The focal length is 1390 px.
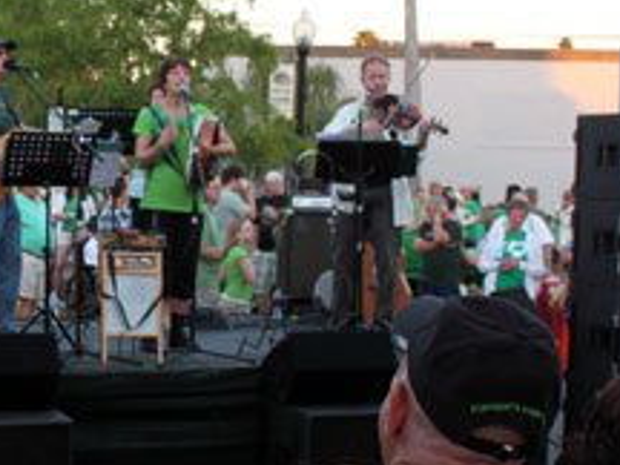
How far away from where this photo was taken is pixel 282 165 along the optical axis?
32.4m

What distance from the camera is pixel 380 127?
10529 mm

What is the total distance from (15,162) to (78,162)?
0.39 m

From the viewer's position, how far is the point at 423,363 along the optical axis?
232cm

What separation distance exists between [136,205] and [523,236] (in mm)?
6587

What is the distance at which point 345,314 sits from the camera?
1110 cm

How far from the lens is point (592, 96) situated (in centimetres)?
3839

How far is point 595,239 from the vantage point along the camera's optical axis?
33.5 feet

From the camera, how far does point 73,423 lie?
8.11 metres

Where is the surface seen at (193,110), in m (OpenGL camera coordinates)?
(-0.83, 0.87, -10.00)

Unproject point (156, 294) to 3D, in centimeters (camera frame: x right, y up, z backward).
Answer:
(-100, -40, -908)

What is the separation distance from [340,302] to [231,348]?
123cm

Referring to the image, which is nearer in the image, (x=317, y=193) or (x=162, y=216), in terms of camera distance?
(x=162, y=216)

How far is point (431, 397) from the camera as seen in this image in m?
2.30

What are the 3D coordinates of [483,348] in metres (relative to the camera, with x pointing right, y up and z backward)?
(0.27, -0.19, -2.29)

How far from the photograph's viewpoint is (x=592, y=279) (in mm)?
10184

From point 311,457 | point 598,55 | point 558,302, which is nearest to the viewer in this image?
point 311,457

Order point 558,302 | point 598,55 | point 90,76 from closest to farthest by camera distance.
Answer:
1. point 558,302
2. point 90,76
3. point 598,55

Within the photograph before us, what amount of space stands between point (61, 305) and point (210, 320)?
313cm

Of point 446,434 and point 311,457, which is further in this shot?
point 311,457

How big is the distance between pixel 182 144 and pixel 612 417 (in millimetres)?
7386

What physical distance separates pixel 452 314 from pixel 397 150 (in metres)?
7.85

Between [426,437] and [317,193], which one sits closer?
[426,437]
